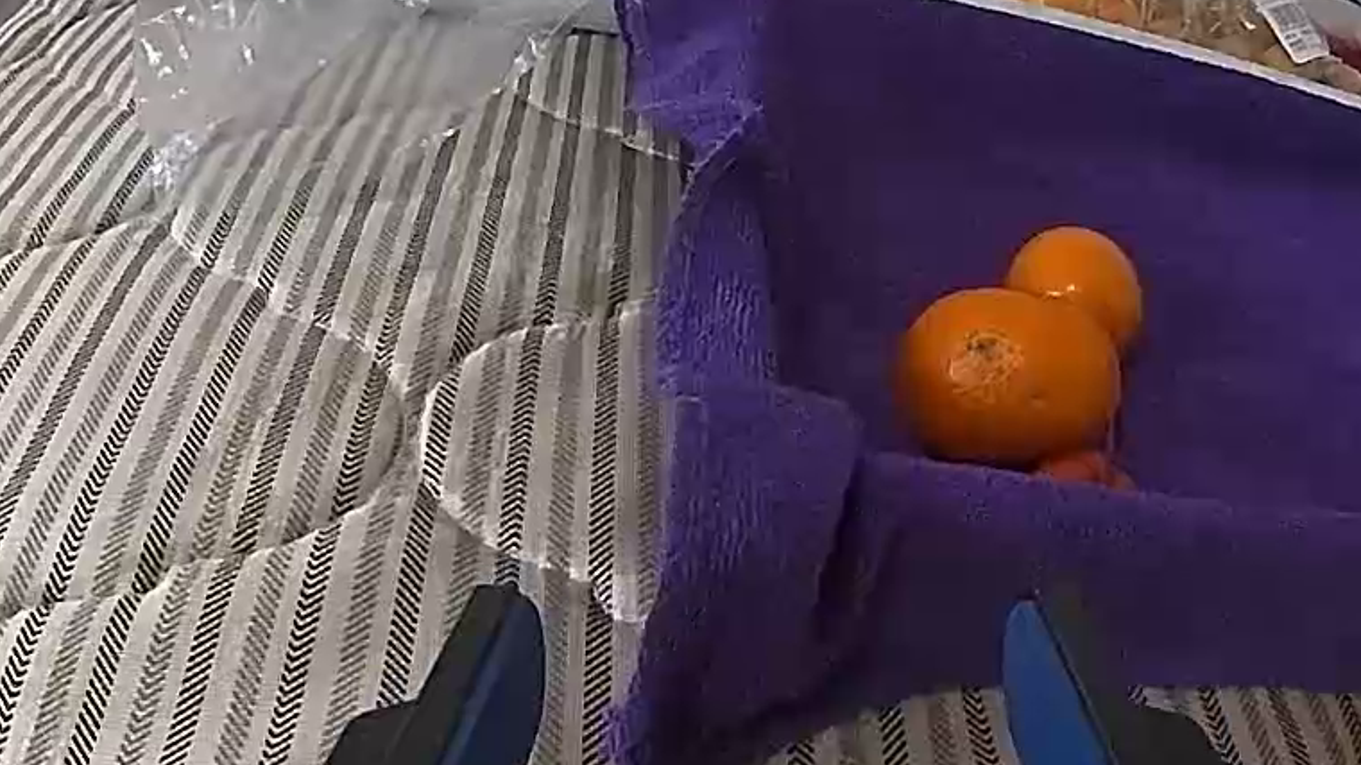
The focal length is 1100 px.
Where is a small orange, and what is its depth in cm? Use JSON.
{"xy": [994, 377], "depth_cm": 19.0}
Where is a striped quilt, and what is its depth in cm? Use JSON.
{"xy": [79, 482], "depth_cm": 16.8}
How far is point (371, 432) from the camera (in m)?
0.195
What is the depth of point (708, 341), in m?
0.176
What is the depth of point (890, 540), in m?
0.158
